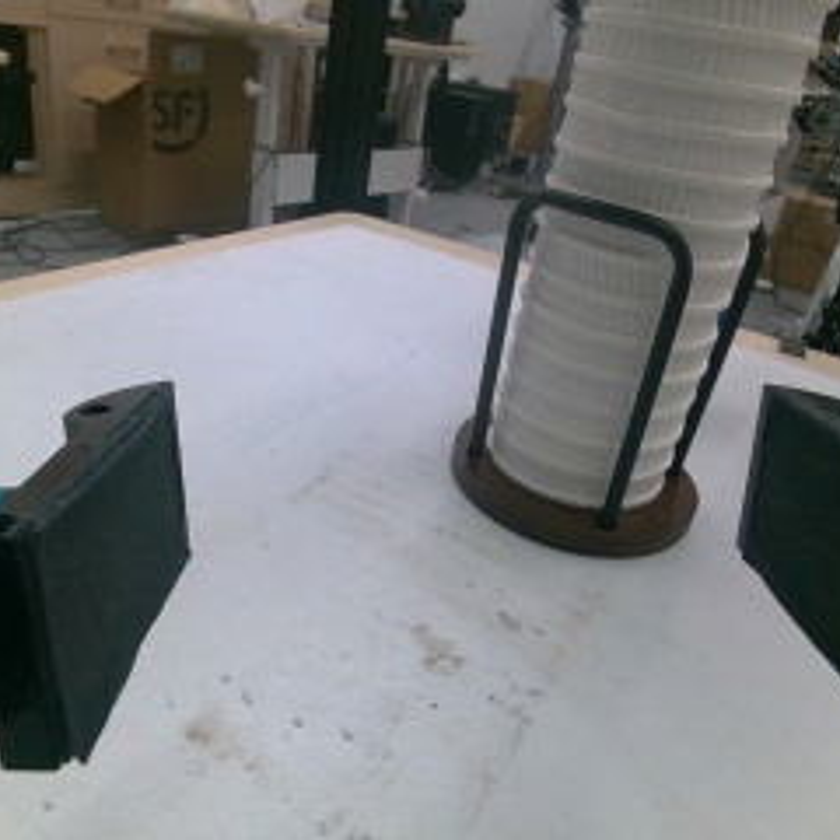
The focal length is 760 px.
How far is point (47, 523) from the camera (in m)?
0.066
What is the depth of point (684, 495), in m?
0.327
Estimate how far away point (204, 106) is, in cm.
245.7
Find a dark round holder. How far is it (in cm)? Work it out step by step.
Position in the image: (610, 533)
Endpoints: (559, 548), (642, 216)
Apparent size = sqrt((642 - 559)**2 + (548 - 216)**2) = 342 px
Actual size ~ 12.6 cm
Depth = focal length * actual size / apparent size = 760 * 12.6 / 342 = 28.0 cm
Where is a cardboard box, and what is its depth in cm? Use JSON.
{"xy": [176, 117], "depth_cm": 241.5}
